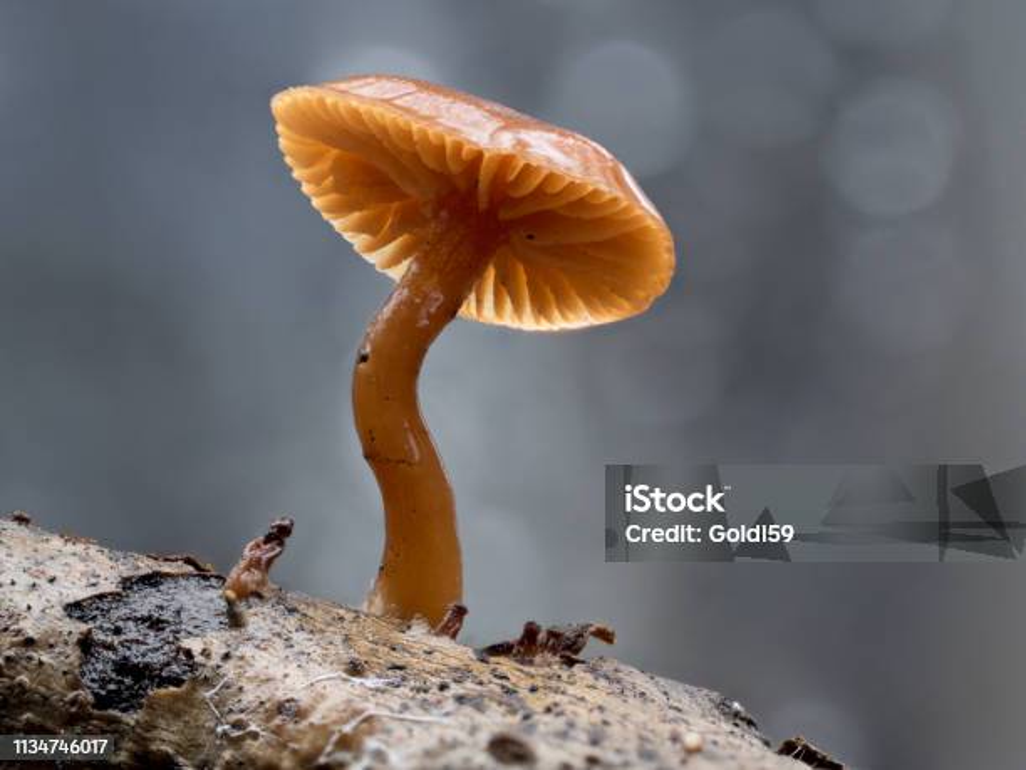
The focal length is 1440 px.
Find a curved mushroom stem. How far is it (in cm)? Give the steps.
Pixel: (406, 430)
Endpoints: (406, 618), (443, 212)
Size in the image = √((443 - 406)² + (618 - 212)²) = 408 px
Physical size ≈ 3.0 cm
Depth = focal length · physical size / size in the image = 1440 · 3.0 / 408 = 10.6 cm
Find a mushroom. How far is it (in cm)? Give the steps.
Pixel: (458, 257)
Endpoints: (428, 619), (473, 101)
Size in the image = √((473 - 428)² + (619 - 101)²) = 520 px
Physical size ≈ 3.9 cm
Depth = focal length · physical size / size in the image = 1440 · 3.9 / 520 = 10.8 cm
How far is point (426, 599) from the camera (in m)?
0.104
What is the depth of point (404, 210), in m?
0.122
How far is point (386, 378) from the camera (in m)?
0.106
